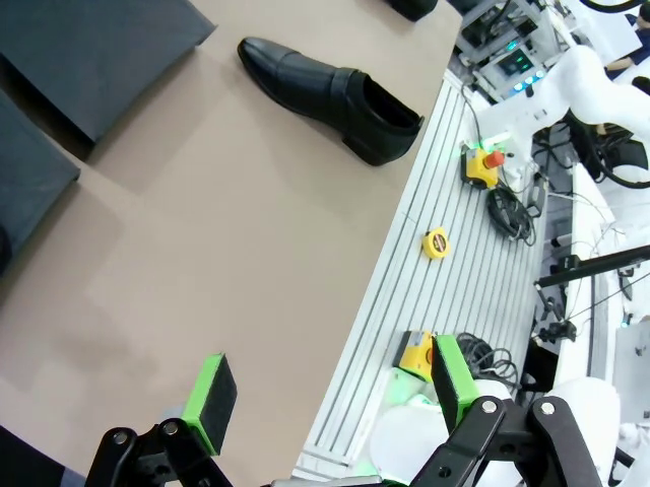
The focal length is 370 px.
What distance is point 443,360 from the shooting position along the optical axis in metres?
0.119

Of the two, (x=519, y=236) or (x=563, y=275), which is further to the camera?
(x=519, y=236)

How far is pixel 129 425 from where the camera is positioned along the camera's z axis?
308 mm

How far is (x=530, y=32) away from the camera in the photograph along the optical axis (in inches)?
80.32

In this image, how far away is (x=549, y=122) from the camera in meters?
0.765

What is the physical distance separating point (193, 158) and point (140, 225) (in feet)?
0.331

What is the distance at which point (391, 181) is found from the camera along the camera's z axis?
1.788ft

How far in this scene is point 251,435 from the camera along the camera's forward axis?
1.205 feet

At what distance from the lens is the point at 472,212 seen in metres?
0.846

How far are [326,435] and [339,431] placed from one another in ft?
0.083

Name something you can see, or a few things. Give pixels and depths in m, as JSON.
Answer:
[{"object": "red button", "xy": [498, 158], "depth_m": 0.783}, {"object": "stand", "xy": [92, 46], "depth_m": 0.284}, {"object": "rails", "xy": [406, 305], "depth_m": 0.688}, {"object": "yellow tape measure", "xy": [437, 245], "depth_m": 0.732}]

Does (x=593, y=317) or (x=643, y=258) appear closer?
(x=643, y=258)

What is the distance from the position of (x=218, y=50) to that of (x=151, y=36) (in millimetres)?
132

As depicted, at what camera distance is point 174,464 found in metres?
0.084

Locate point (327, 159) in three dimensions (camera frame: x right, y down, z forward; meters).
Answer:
(0.000, -0.122, 0.495)

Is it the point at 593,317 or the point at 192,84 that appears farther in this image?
the point at 593,317

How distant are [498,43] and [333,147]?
2.471 meters

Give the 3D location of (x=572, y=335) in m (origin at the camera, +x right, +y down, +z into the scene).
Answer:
(0.613, 0.216, 0.765)
